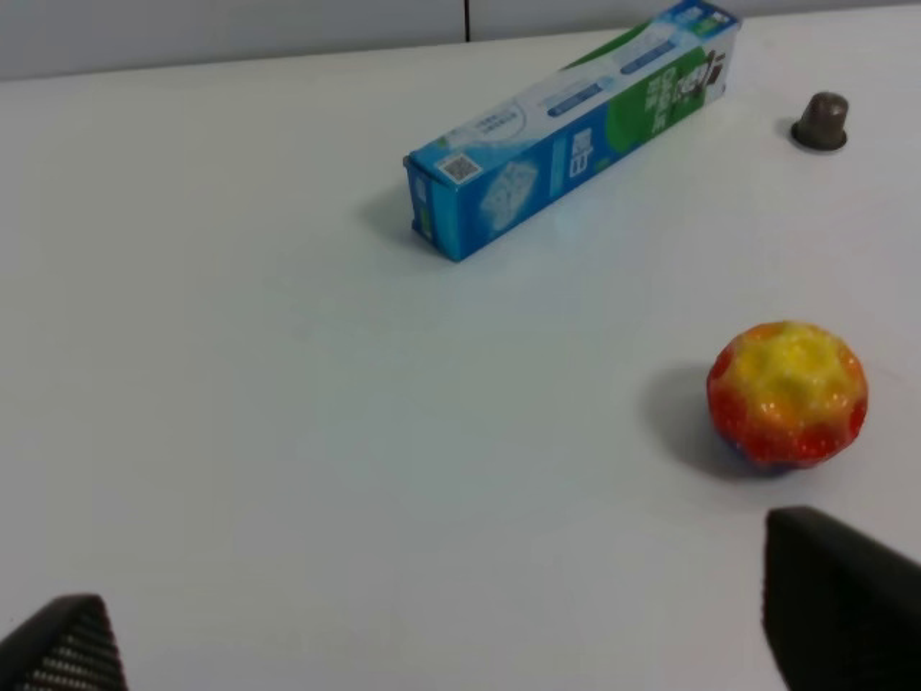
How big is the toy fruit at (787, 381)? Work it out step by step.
Physical size: about 6.4 cm
Edges: (787, 321), (787, 465)
Size in the image = 465 - 321 = 144 px
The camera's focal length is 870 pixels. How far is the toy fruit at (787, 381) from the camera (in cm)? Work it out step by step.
Depth = focal length * physical size / size in the image = 870 * 6.4 / 144 = 38.7 cm
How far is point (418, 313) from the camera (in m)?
0.485
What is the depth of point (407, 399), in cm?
44.7
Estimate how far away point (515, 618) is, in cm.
37.2
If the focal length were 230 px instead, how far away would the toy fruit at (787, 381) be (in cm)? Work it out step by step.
Depth = focal length * physical size / size in the image = 230 * 6.4 / 144 = 10.2 cm
